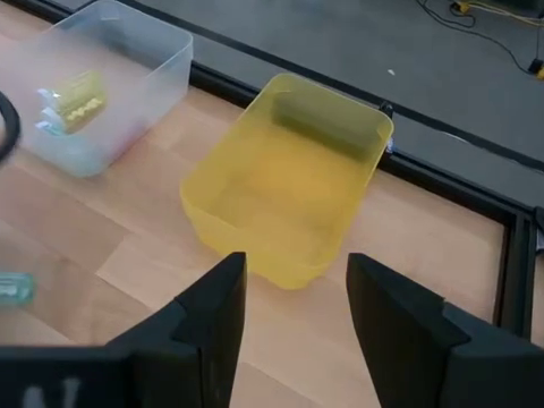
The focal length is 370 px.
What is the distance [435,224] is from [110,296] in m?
0.31

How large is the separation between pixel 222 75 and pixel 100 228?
222mm

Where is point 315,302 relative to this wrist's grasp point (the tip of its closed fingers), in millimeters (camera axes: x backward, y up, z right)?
(-205, -65, 28)

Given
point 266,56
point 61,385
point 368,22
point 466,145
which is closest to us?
point 61,385

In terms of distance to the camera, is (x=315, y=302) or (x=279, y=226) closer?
(x=315, y=302)

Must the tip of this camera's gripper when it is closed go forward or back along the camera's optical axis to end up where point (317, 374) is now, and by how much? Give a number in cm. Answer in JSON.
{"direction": "forward", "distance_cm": 17.2}

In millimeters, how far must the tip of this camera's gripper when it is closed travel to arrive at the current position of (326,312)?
217

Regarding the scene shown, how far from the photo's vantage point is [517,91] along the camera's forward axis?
2.32 m

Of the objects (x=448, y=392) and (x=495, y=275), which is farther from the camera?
(x=495, y=275)

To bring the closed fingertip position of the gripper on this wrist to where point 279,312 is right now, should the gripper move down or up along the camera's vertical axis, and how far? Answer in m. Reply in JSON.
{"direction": "down", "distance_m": 0.071}

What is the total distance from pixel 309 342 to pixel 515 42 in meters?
3.20

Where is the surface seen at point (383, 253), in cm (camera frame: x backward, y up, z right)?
(-34.6, -4.6, 10.5)

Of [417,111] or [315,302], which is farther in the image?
[417,111]

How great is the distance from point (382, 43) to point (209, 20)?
3.725ft

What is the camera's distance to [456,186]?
38.3 cm

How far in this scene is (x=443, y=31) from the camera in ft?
8.62

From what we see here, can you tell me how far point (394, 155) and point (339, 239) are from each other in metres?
0.16

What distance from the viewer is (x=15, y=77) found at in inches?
13.98

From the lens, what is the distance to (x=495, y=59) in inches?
98.27

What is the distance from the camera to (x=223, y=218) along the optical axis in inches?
13.47

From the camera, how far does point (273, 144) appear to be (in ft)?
1.31

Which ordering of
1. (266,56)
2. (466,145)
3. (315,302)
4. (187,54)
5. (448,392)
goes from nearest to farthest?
(448,392), (315,302), (187,54), (466,145), (266,56)

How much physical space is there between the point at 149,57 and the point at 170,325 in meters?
0.44

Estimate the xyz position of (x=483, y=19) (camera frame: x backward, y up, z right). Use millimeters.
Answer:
(-2807, 1411, 1619)

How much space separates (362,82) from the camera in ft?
7.06

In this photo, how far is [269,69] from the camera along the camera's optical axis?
2.10 meters

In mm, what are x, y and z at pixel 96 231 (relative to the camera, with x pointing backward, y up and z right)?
(-322, -25, -155)
